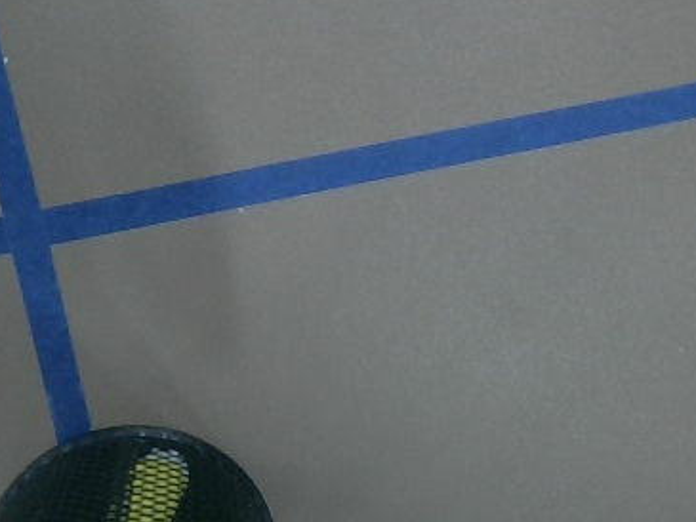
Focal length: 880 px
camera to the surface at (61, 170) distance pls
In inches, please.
9.0
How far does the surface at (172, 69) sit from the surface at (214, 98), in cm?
1.3
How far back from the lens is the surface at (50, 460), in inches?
9.3
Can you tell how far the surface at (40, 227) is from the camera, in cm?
22.9
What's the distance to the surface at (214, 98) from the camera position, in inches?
9.1
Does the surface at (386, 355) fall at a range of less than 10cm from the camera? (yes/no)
No
